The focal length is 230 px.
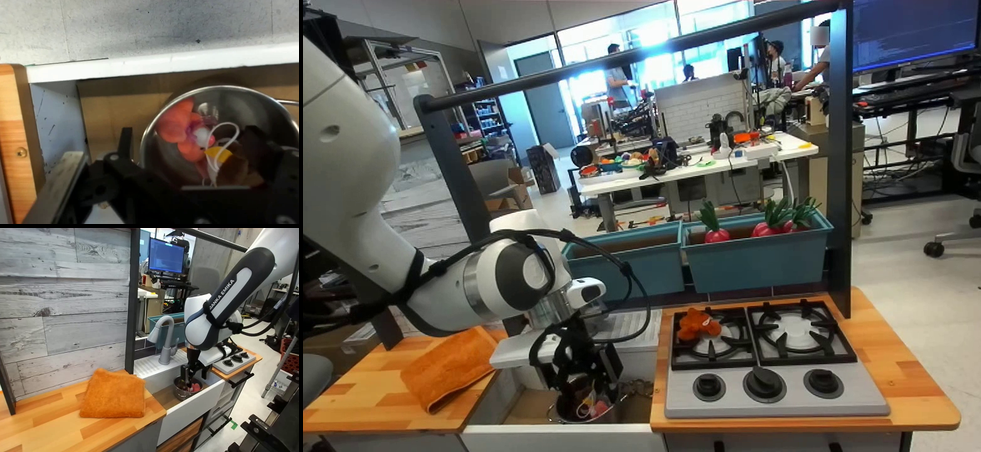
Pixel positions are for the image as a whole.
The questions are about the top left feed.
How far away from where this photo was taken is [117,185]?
0.106 meters

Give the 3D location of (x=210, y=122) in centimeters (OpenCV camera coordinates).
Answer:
(5.6, 1.0, 21.2)

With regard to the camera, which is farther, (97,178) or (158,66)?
(158,66)

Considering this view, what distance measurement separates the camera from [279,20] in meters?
0.625

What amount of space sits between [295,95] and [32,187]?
23.0cm

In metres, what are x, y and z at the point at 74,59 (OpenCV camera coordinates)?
(-0.243, -0.172, 0.744)

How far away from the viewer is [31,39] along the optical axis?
0.756 m

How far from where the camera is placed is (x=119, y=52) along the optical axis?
0.716m

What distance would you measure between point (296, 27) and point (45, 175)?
2.344ft

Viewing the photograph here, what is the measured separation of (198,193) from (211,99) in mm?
132

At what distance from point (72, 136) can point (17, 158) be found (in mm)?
62

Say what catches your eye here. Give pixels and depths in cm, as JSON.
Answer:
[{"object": "metal pot", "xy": [248, 104], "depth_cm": 19.6}]

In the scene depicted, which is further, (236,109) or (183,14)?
(183,14)

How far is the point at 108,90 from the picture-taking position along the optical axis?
0.231 m

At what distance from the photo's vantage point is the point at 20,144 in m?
0.162

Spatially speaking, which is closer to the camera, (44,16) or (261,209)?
(261,209)

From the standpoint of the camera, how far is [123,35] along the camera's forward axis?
70.5 cm

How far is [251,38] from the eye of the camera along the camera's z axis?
2.119 ft
